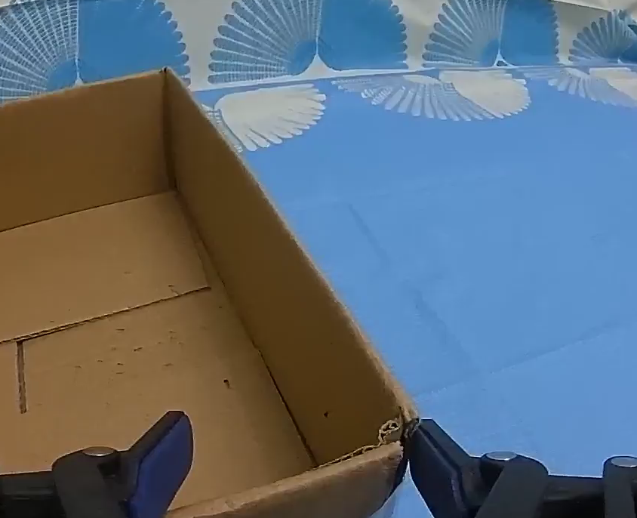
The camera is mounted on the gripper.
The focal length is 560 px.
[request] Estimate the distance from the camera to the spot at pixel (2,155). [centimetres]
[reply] 37.4 cm
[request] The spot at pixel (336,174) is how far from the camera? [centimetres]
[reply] 53.7 cm
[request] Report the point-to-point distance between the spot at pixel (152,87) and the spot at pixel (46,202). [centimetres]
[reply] 12.5 cm
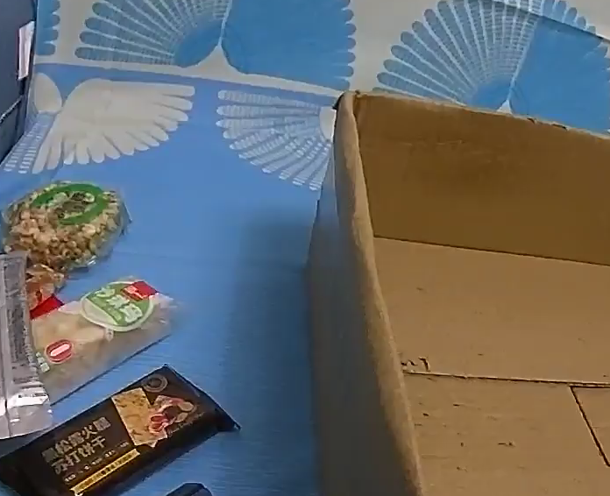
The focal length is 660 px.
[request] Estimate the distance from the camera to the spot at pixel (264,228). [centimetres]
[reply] 50.5 cm
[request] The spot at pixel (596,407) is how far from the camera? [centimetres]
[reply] 33.5 cm
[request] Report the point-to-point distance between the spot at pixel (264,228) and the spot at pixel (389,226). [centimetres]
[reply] 10.5 cm
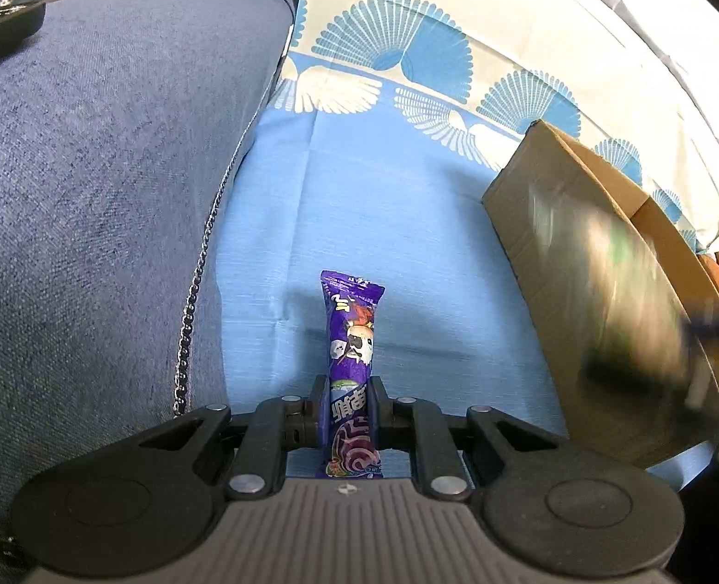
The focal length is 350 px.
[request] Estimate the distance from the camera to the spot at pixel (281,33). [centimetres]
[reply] 32.8 cm
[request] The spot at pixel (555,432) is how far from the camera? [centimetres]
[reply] 22.7 cm
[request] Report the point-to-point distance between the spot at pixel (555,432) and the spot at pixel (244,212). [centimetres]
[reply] 31.1 cm
